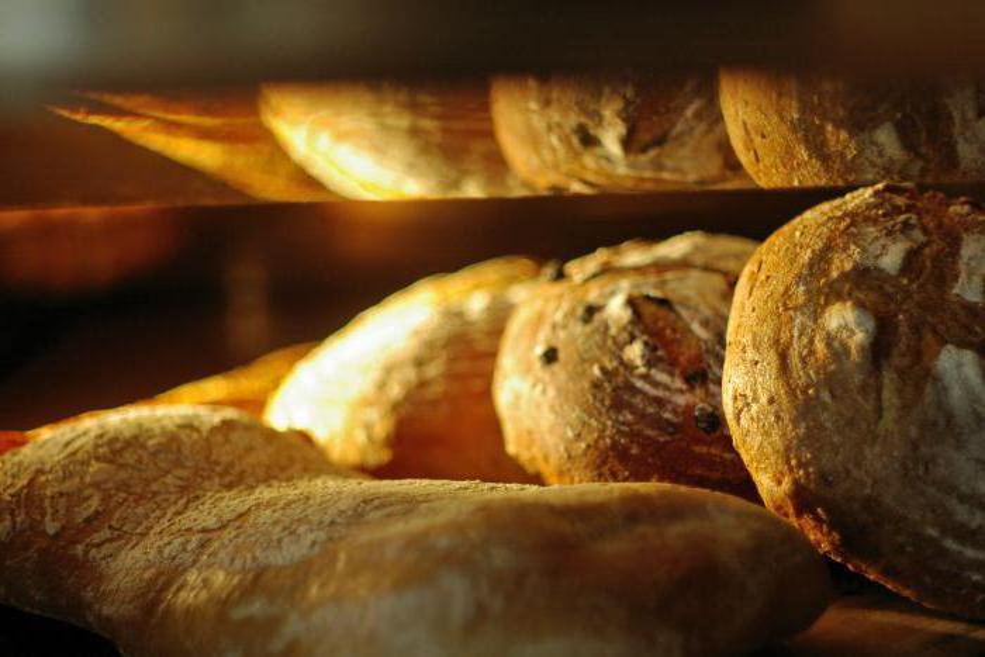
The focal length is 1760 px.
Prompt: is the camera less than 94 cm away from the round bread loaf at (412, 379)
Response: No

